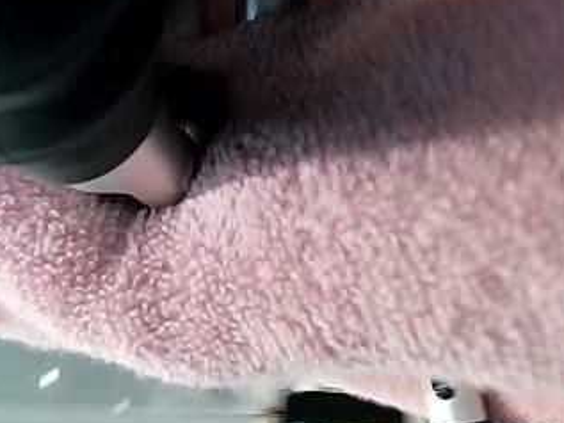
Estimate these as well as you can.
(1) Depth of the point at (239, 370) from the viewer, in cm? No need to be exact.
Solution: about 10 centimeters
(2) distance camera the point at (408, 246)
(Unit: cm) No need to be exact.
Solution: about 9 centimeters
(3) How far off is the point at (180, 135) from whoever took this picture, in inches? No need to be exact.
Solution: about 3 inches
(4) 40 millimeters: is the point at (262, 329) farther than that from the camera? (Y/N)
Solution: Y
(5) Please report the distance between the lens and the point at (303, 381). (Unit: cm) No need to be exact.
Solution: about 10 centimeters
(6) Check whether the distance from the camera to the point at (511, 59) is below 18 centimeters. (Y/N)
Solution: Y
